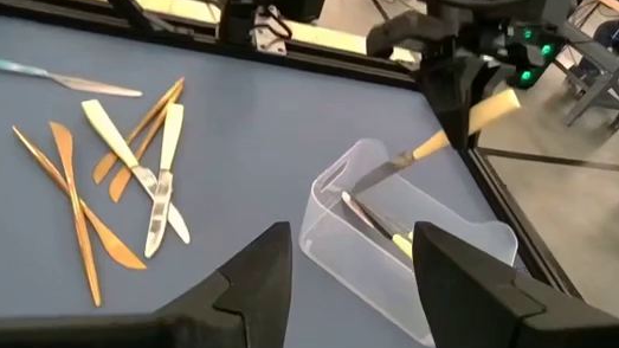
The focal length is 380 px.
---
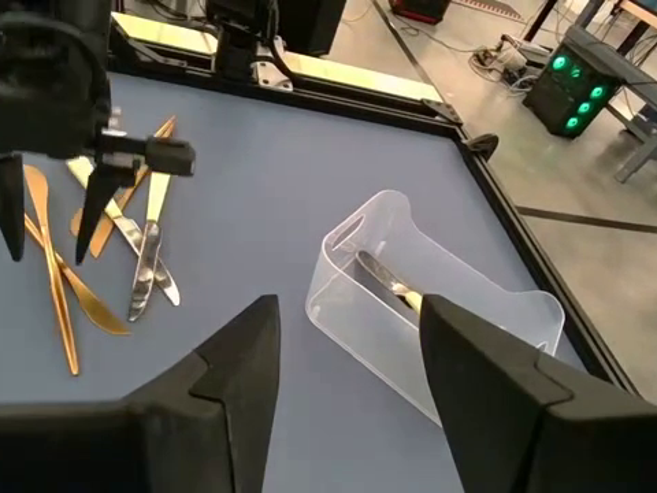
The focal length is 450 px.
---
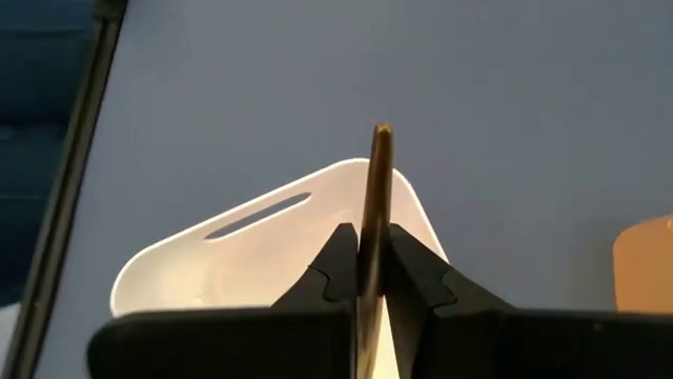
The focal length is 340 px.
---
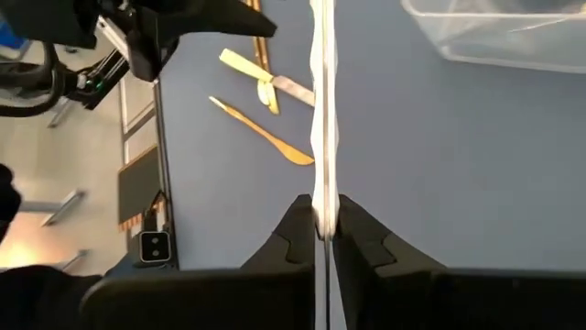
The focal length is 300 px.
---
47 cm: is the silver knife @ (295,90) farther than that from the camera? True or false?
false
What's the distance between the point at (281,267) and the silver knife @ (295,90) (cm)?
about 32.9 cm
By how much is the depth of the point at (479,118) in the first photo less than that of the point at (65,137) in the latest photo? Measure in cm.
243.2 cm
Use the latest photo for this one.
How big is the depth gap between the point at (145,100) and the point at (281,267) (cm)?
about 236.3 cm
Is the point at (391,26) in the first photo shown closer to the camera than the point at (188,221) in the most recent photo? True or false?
true
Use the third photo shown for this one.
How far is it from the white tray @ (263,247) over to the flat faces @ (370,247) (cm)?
about 14.5 cm
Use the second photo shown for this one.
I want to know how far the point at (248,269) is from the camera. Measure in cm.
about 42.0 cm
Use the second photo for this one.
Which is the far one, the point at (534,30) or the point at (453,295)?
the point at (534,30)
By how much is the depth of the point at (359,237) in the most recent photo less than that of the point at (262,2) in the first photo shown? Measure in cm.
53.1 cm
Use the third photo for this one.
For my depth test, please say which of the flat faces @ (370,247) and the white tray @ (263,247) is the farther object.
the white tray
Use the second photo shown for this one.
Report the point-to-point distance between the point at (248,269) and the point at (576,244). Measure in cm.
about 233.2 cm
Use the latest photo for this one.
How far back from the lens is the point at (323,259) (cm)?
about 30.8 cm
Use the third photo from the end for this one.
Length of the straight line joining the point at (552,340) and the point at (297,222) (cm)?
about 26.6 cm
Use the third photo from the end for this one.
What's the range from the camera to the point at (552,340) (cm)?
about 37.4 cm
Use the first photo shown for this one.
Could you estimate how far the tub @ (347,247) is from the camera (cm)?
about 35.6 cm
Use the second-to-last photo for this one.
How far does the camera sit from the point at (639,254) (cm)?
about 18.7 cm
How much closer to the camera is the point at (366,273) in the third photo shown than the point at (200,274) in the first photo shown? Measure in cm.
26.6 cm
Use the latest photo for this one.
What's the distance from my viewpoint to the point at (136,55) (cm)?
about 21.8 cm
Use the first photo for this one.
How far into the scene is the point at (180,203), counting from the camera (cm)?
about 40.6 cm
